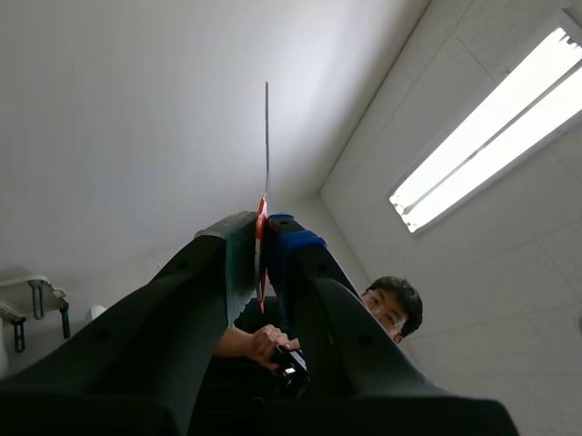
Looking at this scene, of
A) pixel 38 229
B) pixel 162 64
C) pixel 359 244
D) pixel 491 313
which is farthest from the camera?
pixel 359 244

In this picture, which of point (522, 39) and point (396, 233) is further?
point (396, 233)

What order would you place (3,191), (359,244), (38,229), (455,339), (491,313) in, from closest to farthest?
(3,191)
(38,229)
(491,313)
(455,339)
(359,244)

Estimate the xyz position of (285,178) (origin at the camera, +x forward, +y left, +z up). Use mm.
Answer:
(2296, 68, 241)

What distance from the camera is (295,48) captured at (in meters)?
1.346

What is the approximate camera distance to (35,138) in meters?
1.145

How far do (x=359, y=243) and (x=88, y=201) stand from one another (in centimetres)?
169.7

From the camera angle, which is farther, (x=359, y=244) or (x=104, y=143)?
(x=359, y=244)

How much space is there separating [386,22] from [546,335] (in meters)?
1.468

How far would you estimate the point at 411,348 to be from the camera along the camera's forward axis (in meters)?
2.410

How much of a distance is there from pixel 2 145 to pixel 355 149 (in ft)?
5.564

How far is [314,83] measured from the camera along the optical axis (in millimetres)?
1579

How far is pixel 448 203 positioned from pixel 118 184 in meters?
1.514

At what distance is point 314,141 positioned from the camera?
2.039m

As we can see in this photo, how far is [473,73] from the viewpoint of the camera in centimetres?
136.1

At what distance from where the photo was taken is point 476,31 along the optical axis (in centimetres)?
129.8

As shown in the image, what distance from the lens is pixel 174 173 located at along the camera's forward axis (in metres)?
1.668

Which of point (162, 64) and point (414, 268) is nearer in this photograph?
point (162, 64)

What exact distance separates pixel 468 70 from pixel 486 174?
42.4 cm

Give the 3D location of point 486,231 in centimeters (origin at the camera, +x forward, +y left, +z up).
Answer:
(155.4, -83.8, -6.7)

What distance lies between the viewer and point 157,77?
1.169 m

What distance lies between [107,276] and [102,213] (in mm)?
768

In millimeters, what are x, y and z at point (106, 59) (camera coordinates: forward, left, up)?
(1034, 558, 461)
